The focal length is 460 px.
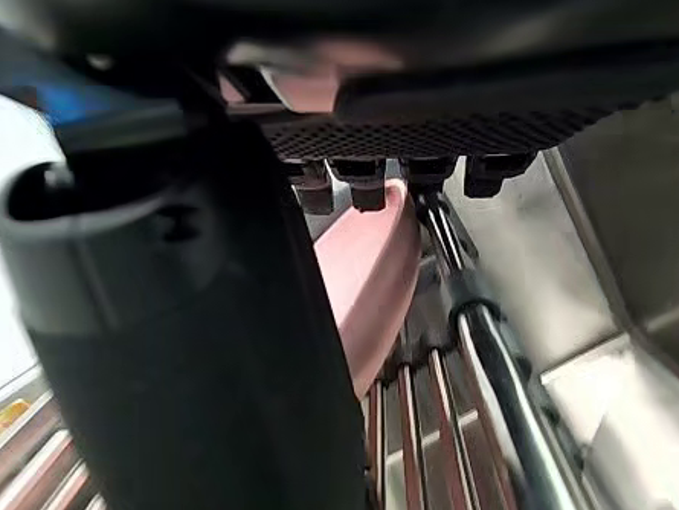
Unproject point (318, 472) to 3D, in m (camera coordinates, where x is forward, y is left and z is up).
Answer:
(0.062, 0.003, -0.030)

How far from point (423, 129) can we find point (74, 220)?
2.04 inches

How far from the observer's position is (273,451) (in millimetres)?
58

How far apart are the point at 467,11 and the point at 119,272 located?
0.043m

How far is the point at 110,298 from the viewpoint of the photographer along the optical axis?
50 mm

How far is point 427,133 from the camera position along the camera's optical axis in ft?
0.257

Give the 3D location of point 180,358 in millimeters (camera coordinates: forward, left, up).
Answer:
(52, 17, -11)

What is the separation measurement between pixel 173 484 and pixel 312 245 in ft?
0.115

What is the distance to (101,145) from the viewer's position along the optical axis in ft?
0.175

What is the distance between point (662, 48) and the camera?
0.146 feet

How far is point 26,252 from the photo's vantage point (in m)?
0.050

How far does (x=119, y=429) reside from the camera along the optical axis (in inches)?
2.11

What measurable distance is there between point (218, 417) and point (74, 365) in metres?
0.016

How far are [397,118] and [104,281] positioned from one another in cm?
4.0

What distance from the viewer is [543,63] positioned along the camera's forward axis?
0.158 ft

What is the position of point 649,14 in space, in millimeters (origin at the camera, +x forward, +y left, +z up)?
(42, -29, 23)

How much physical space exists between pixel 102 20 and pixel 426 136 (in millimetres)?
49

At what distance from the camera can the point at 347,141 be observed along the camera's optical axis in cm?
8.0
